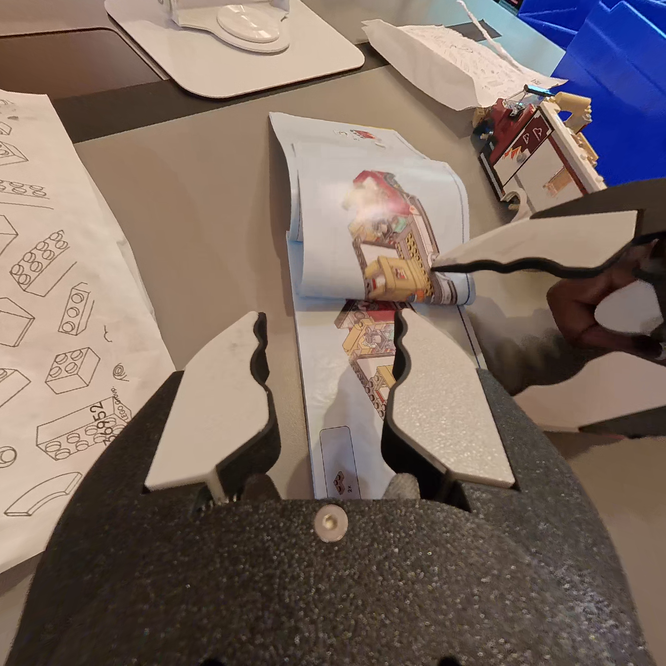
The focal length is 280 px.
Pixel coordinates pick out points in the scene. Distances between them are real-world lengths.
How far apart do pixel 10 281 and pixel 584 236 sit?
0.256m

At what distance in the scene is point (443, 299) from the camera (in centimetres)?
18.7

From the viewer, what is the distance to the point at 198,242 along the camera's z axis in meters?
0.186

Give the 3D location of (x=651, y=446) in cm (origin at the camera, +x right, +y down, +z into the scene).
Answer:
(23.0, 8.2, 20.1)

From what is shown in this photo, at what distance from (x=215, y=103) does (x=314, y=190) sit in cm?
16.6

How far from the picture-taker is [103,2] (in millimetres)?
266

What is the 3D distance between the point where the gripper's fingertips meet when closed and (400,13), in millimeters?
551

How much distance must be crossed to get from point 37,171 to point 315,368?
0.169 metres

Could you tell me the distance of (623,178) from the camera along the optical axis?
13.22 inches

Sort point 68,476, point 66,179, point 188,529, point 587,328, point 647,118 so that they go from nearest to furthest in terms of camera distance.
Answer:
point 188,529 → point 68,476 → point 66,179 → point 587,328 → point 647,118

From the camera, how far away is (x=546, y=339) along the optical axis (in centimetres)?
22.0

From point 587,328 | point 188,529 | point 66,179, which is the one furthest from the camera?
point 587,328

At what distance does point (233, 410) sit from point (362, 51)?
1.499 feet

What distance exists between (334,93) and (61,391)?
0.346 metres

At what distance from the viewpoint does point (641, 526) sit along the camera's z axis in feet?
0.574

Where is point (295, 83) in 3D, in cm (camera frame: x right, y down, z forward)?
(-3.8, -25.5, 28.5)

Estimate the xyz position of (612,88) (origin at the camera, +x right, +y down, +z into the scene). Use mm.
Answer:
(324, -283, 324)

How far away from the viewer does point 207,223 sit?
194 mm

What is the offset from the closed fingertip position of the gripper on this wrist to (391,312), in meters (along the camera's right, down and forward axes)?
(0.041, -0.005, 0.049)

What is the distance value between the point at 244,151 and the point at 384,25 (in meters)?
0.265

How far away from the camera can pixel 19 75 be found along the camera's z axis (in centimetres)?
20.8

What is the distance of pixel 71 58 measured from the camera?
0.746 ft

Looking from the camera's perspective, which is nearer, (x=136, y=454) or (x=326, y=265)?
(x=136, y=454)

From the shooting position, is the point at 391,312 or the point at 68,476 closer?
the point at 68,476

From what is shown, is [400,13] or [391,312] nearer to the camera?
[391,312]

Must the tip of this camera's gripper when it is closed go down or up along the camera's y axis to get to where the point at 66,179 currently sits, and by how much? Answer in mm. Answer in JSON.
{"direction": "up", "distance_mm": 68}

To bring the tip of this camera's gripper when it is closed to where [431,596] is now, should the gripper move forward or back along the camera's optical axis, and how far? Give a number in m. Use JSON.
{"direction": "back", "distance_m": 0.103}
